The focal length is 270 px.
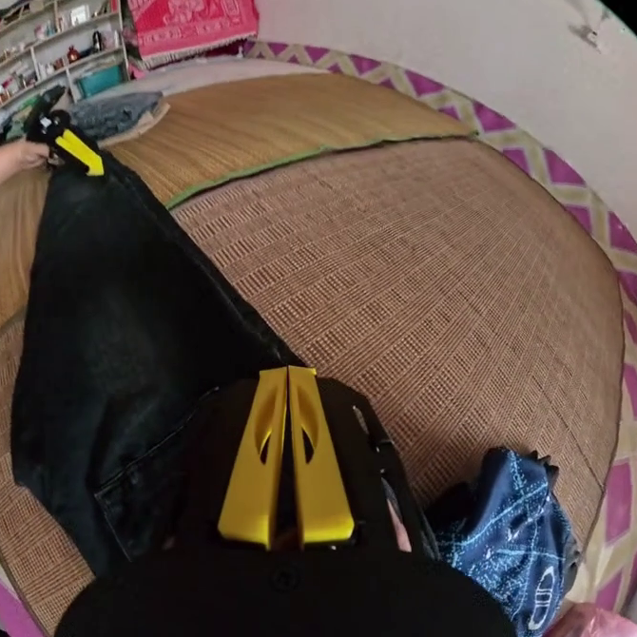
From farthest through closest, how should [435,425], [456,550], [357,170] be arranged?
[357,170]
[435,425]
[456,550]

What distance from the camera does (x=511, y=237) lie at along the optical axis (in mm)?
675

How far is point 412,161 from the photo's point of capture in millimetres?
774

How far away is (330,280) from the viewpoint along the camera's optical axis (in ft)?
1.412

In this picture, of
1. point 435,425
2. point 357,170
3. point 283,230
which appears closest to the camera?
point 435,425

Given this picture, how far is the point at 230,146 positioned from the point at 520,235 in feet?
2.844

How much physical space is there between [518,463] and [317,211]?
530 mm

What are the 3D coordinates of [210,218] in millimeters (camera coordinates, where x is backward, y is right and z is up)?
(-464, -191, 190)

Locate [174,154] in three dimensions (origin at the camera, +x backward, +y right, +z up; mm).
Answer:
(-620, -373, 468)

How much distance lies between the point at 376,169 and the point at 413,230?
0.819ft

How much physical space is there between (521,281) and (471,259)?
0.538 feet

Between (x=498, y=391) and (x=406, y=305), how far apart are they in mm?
213

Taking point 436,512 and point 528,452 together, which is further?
point 528,452

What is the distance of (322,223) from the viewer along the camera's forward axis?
507 mm

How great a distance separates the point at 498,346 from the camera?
0.443m

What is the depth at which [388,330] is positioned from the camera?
1.318 feet

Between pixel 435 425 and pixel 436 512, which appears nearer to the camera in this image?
pixel 436 512

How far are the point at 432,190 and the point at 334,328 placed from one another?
0.563m

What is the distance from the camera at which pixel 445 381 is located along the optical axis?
375 millimetres

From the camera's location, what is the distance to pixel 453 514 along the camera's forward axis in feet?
0.740

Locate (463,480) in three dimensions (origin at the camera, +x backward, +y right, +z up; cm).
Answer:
(-29.7, 20.5, -20.8)

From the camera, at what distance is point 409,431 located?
32.3 cm
